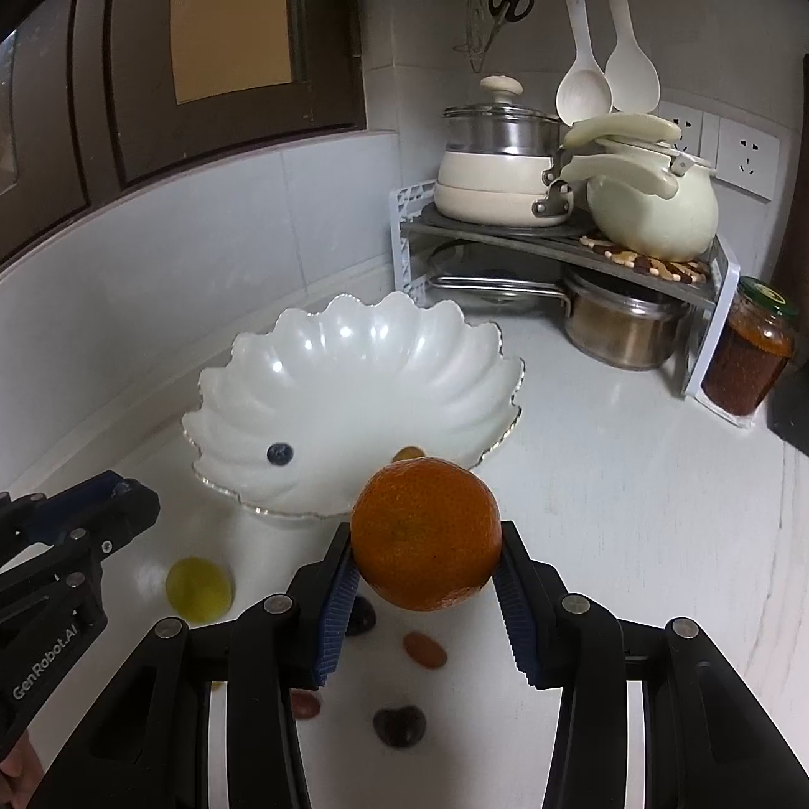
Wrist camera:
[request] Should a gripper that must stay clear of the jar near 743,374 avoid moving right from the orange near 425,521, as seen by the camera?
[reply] yes
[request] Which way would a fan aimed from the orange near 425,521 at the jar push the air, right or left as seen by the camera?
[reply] right
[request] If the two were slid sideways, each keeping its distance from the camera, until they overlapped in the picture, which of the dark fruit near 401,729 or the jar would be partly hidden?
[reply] the jar
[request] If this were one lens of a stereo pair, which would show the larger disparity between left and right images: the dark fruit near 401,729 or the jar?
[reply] the dark fruit
